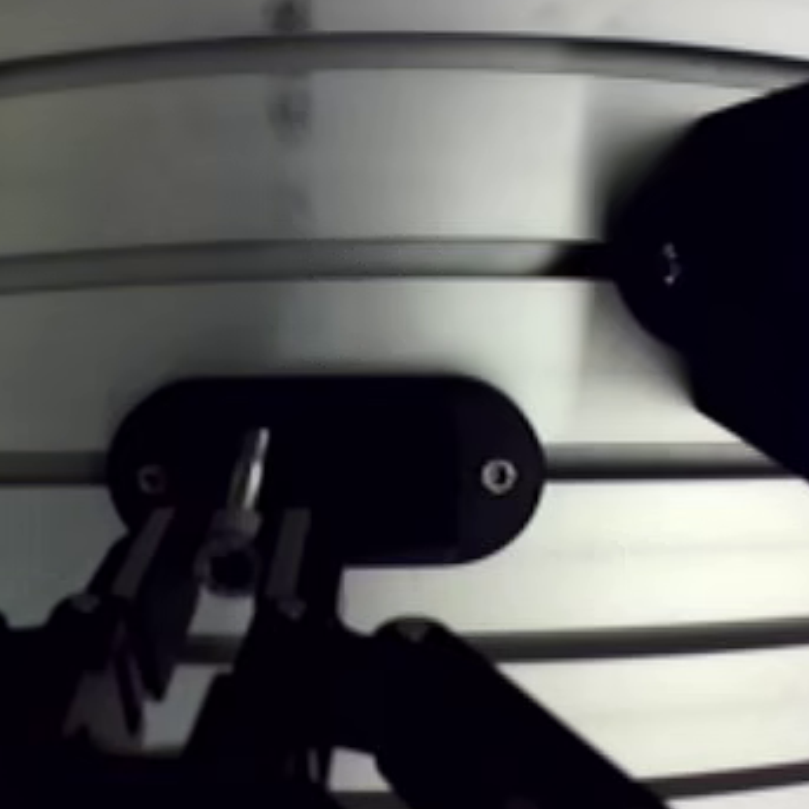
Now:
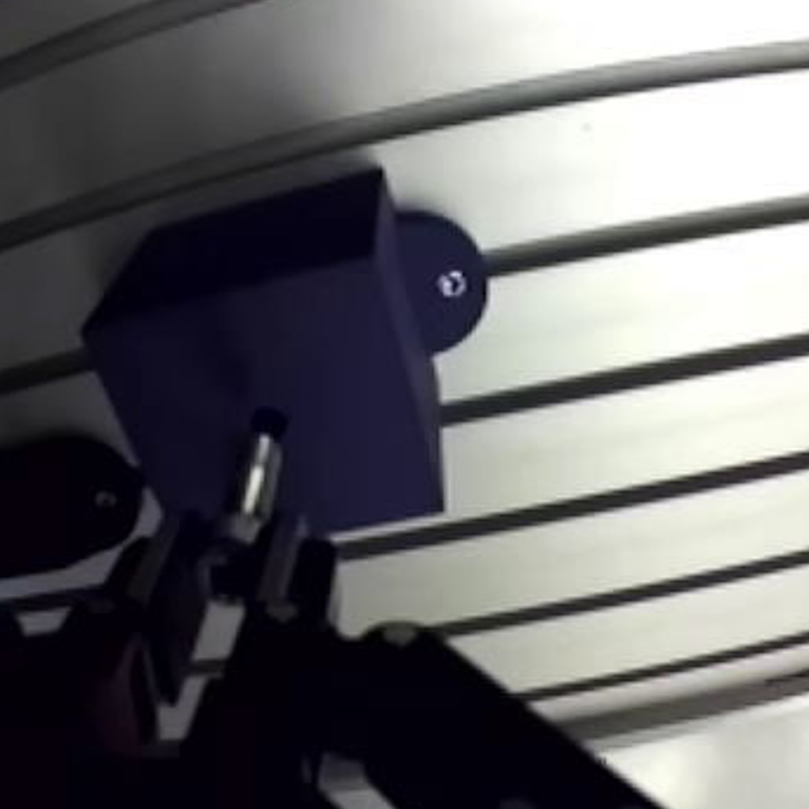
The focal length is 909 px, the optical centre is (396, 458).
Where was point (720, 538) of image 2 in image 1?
out of view
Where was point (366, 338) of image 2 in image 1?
out of view
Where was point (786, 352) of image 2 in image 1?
out of view
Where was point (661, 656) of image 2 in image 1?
out of view
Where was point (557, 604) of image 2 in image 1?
out of view
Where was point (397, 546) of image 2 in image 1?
out of view
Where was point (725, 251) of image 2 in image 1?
out of view
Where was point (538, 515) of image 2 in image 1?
out of view
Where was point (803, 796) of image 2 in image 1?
out of view
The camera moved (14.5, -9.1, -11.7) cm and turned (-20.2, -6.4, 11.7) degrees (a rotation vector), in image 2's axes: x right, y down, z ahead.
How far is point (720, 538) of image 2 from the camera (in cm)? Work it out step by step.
Same point in image 1: out of view, so can't triangulate
Depth ≈ 33.5 cm
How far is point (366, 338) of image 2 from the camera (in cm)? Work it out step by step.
Same point in image 1: out of view, so can't triangulate
Depth ≈ 21.0 cm
